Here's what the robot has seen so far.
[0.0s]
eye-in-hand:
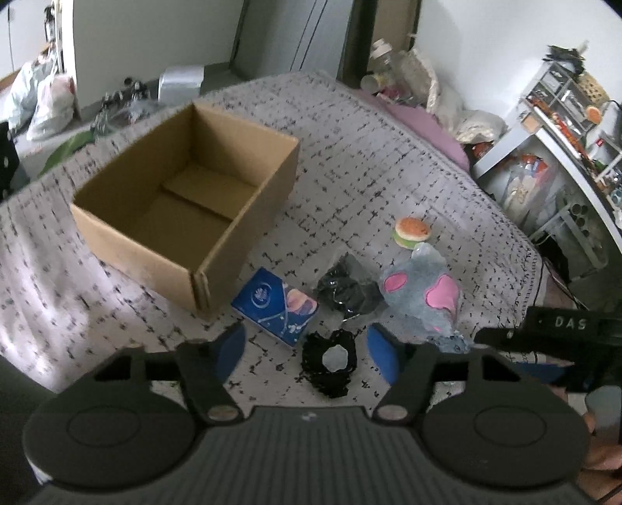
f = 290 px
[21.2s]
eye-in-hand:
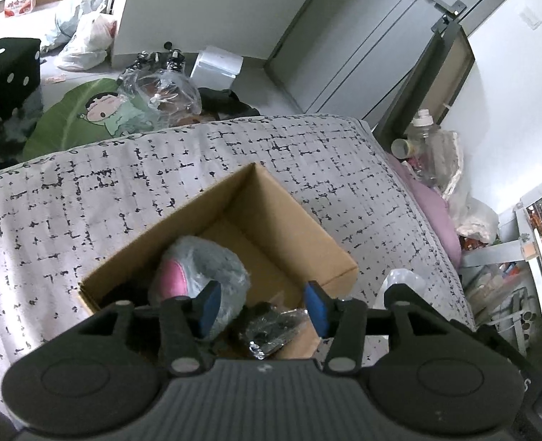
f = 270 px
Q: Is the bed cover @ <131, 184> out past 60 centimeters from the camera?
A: No
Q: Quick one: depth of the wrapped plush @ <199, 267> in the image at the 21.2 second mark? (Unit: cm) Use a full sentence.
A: The wrapped plush @ <199, 267> in the image at the 21.2 second mark lies at roughly 19.7 centimeters from the camera.
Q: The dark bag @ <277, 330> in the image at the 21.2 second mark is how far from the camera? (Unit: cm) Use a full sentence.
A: The dark bag @ <277, 330> in the image at the 21.2 second mark has a depth from the camera of 21.6 centimeters.
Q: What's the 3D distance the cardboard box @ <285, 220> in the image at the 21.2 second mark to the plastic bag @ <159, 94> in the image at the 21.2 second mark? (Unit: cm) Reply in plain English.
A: Straight-line distance, the cardboard box @ <285, 220> in the image at the 21.2 second mark to the plastic bag @ <159, 94> in the image at the 21.2 second mark: 89.3 centimeters.
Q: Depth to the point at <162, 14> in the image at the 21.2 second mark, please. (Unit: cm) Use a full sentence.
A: The scene depth at the point at <162, 14> in the image at the 21.2 second mark is 79.6 centimeters.
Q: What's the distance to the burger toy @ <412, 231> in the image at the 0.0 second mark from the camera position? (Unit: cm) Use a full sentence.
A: The z-distance from the camera to the burger toy @ <412, 231> in the image at the 0.0 second mark is 35.1 centimeters.
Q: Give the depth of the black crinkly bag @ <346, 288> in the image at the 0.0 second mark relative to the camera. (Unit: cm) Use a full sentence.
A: The range from the camera to the black crinkly bag @ <346, 288> in the image at the 0.0 second mark is 28.4 centimeters.
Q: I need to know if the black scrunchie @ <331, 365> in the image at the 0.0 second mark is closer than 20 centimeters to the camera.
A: No
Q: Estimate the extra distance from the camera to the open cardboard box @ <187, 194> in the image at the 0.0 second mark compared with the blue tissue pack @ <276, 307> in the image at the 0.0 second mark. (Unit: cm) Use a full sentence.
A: The open cardboard box @ <187, 194> in the image at the 0.0 second mark is farther from the camera than the blue tissue pack @ <276, 307> in the image at the 0.0 second mark by 6.4 centimeters.
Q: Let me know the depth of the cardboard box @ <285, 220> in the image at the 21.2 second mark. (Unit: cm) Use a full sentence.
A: The distance between the lens and the cardboard box @ <285, 220> in the image at the 21.2 second mark is 26.5 centimeters.
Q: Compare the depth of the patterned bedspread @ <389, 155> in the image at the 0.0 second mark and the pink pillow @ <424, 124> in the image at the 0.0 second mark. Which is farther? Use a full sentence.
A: Out of the patterned bedspread @ <389, 155> in the image at the 0.0 second mark and the pink pillow @ <424, 124> in the image at the 0.0 second mark, the one further from the camera is the pink pillow.
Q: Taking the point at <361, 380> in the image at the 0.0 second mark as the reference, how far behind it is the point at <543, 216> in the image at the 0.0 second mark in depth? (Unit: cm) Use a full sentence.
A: The difference in camera distance, the point at <543, 216> in the image at the 0.0 second mark minus the point at <361, 380> in the image at the 0.0 second mark, is 54.9 centimeters.
